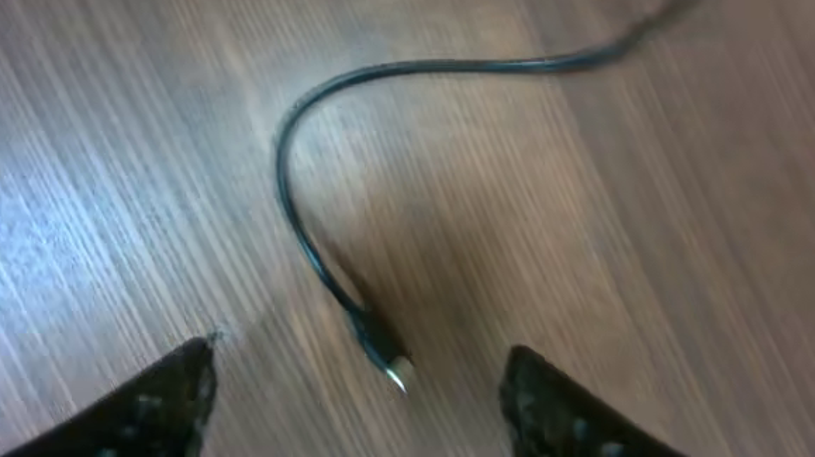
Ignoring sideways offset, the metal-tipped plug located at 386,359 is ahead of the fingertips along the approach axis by 0.04 m.
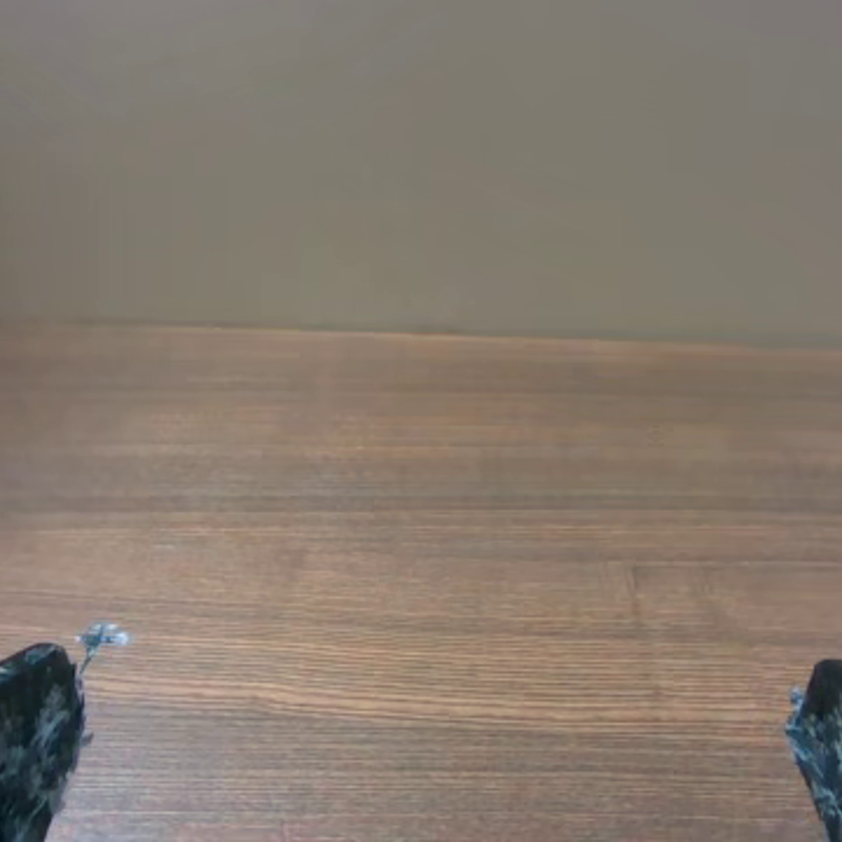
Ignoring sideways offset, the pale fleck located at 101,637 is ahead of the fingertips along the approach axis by 0.18 m.
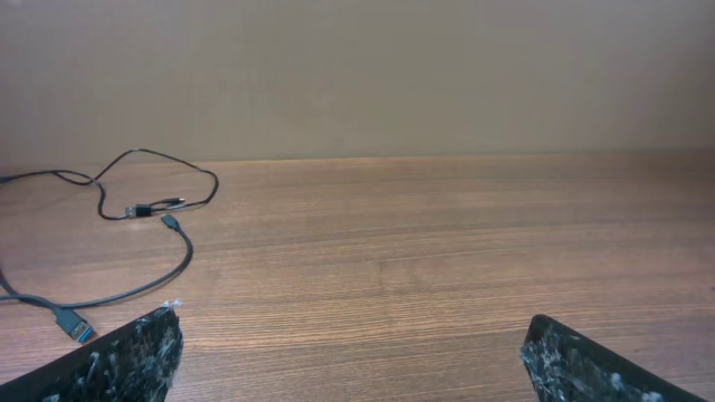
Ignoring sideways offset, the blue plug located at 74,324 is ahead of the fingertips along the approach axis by 0.15 m.
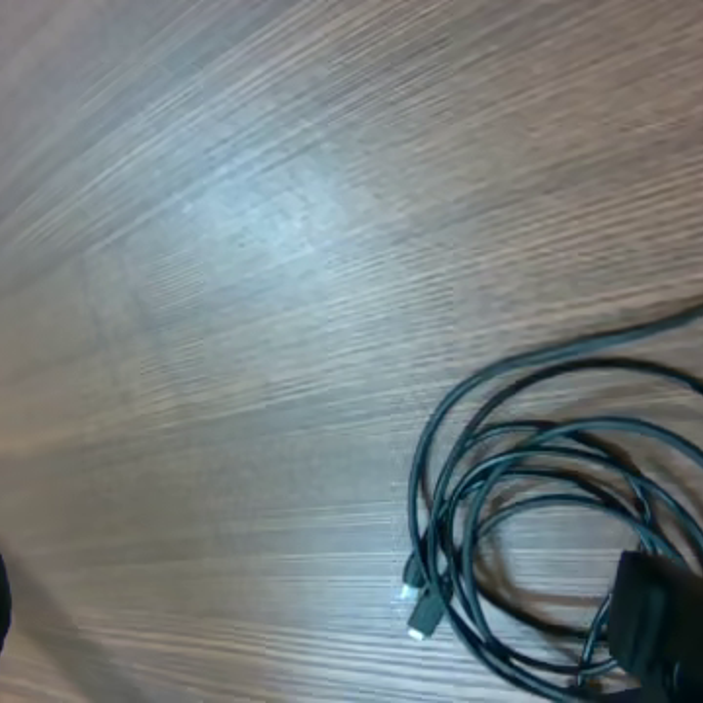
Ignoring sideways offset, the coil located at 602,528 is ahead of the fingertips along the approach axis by 0.12 m.
